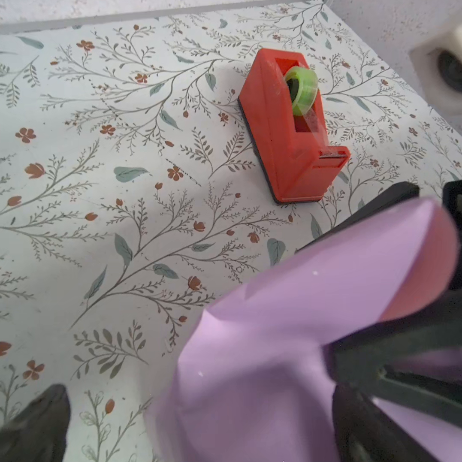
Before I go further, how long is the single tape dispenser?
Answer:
roughly 16.4 centimeters
